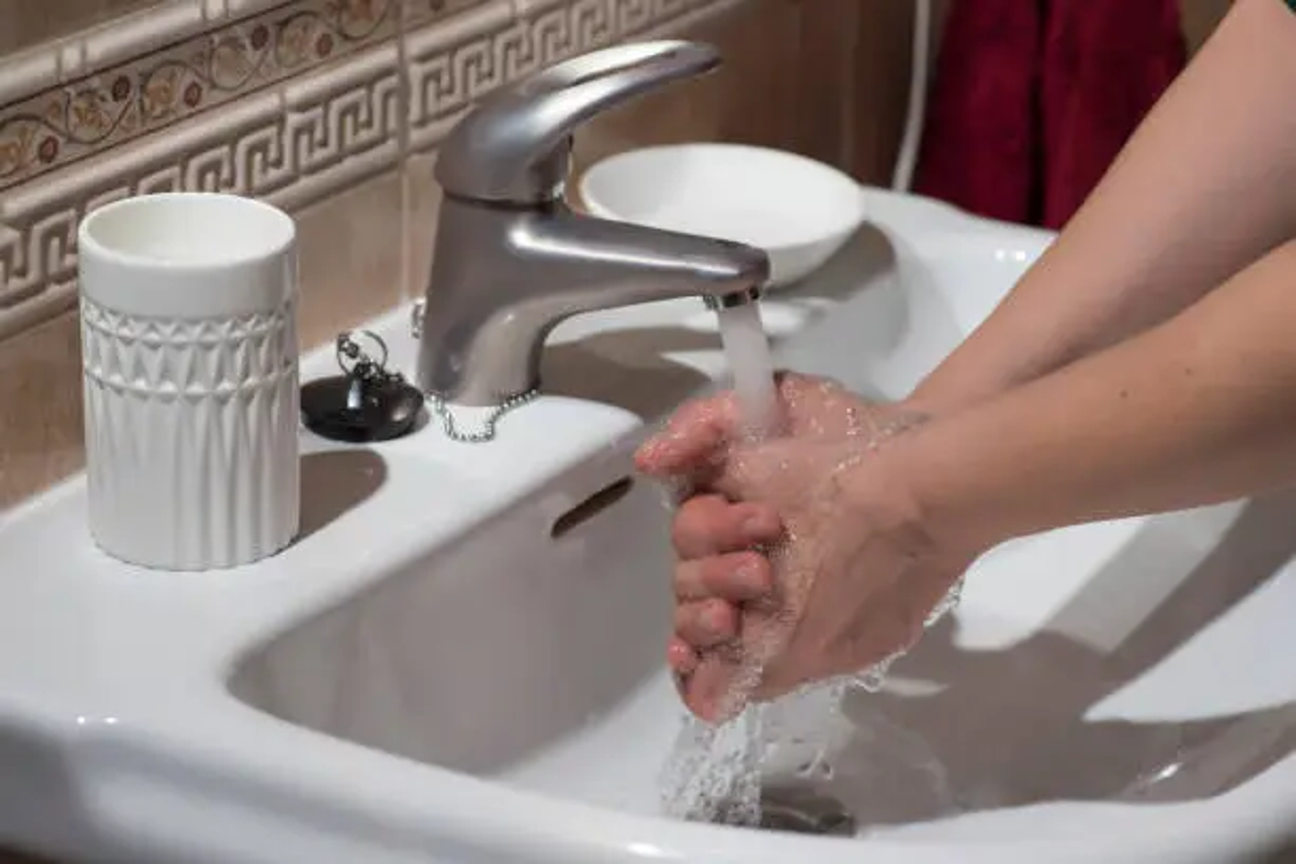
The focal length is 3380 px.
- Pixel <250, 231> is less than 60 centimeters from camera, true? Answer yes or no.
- no
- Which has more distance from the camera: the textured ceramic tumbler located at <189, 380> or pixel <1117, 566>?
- Pixel <1117, 566> is further.
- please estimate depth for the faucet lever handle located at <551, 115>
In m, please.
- It's roughly 1.133 meters from the lens.
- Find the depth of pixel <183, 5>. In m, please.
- I'd estimate 1.100 meters.
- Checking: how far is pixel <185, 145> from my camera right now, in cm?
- It's about 111.6 centimeters away.
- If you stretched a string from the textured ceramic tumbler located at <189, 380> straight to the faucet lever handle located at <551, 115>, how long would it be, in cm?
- Straight line: 17.1 centimeters.
